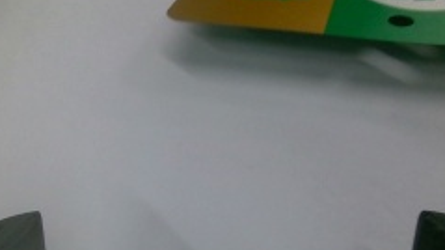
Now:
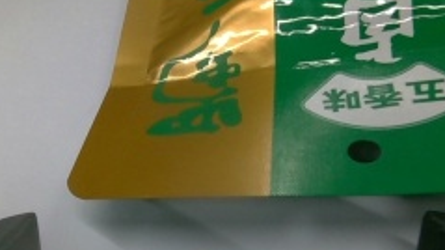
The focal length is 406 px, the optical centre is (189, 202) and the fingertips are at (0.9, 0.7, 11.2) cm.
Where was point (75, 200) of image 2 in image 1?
[166, 30]
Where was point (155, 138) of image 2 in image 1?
out of view
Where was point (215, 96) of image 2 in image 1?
out of view
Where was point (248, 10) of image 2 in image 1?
out of view
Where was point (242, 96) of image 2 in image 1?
out of view
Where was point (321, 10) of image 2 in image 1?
out of view
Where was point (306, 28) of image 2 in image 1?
out of view
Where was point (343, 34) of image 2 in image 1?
out of view
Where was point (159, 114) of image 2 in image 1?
out of view
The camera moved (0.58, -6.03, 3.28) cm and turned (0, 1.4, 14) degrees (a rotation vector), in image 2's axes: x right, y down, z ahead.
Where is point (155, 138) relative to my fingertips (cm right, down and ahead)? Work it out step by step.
In image 1: out of view, so can't triangulate
Estimated depth ≈ 12.3 cm
Right of the camera = (x − centre x) × depth ÷ focal length = (155 − 189) × 12.3 ÷ 406 = -1.0 cm
Down from the camera = (y − centre y) × depth ÷ focal length = (138 − 202) × 12.3 ÷ 406 = -1.9 cm
Offset = (right, down, depth) − fingertips = (-1.0, -1.9, 12.3) − (0.9, 0.7, 11.2) = (-1.9, -2.6, 1.1) cm
Between the fingers? no
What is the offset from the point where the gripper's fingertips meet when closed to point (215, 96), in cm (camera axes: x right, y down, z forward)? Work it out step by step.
In image 1: out of view, so can't triangulate
Estimated depth ≈ 12.8 cm
Right of the camera = (x − centre x) × depth ÷ focal length = (215 − 189) × 12.8 ÷ 406 = 0.8 cm
Down from the camera = (y − centre y) × depth ÷ focal length = (96 − 202) × 12.8 ÷ 406 = -3.3 cm
Offset = (right, down, depth) − fingertips = (0.8, -3.3, 12.8) − (0.9, 0.7, 11.2) = (-0.1, -4.0, 1.6) cm
Between the fingers? no
